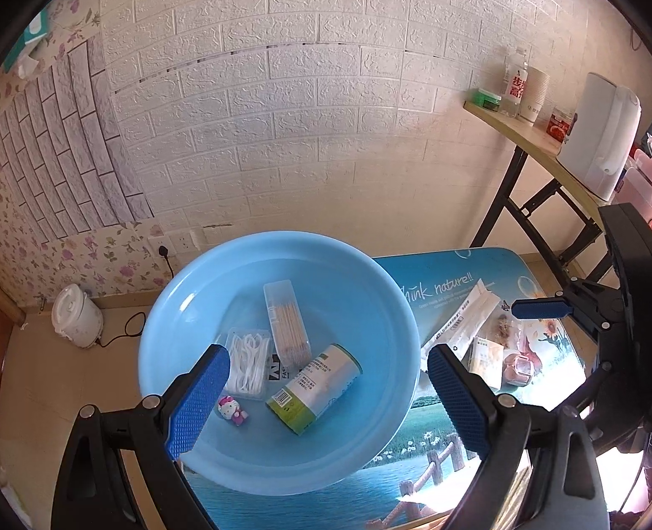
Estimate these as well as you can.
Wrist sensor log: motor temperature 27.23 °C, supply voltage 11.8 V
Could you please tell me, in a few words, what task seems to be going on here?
Sorting small items with a basin

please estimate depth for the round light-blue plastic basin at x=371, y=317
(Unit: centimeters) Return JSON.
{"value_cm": 25.4}

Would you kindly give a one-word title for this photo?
Tidying

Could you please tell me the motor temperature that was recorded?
The motor temperature was 27.23 °C.

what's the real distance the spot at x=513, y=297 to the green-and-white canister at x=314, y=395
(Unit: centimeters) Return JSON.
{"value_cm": 35.1}

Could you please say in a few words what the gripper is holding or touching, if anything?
Nothing, the jaws are empty

